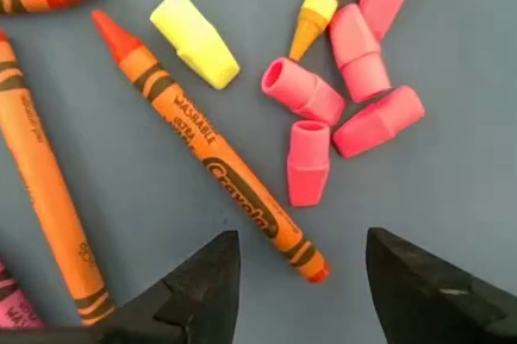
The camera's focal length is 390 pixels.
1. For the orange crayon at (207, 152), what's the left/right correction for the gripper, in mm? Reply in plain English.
To be in line with the orange crayon at (207, 152), the fingertips should slide 25 millimeters left.
